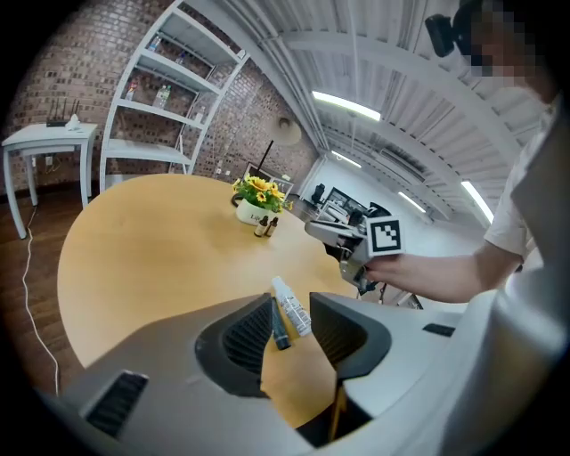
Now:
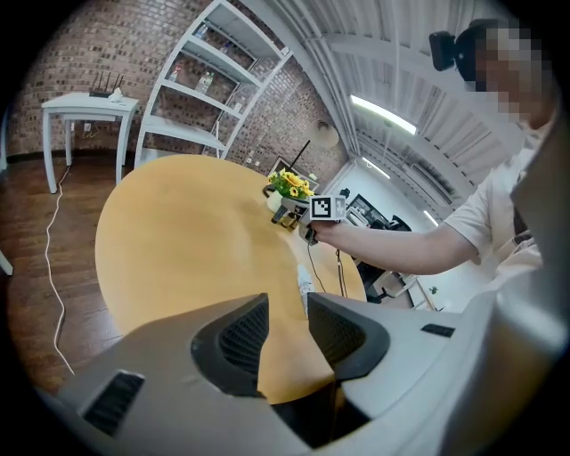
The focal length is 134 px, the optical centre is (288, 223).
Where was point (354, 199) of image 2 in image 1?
[329, 192]
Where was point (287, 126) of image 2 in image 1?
[252, 130]
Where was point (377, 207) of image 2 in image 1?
[353, 196]
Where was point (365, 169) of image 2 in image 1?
[336, 162]
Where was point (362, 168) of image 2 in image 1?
[332, 162]
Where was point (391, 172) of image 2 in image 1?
[361, 161]
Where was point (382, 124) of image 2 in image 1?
[346, 115]
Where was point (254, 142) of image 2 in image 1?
[221, 151]
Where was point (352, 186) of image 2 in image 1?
[326, 181]
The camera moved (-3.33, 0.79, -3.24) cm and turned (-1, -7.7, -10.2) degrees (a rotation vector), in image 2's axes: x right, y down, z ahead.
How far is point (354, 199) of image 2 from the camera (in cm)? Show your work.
In image 1: (329, 192)
Lens distortion: small
Corrected for the turn = (329, 192) rotated by (1, 7.7, 10.2) degrees = (355, 198)
Disparity in x = 355 − 354 = 1 px, too small to triangulate
Depth ≈ 552.6 cm
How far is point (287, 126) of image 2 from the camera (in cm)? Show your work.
In image 1: (252, 130)
Lens distortion: too large to triangulate
Depth ≈ 249.3 cm
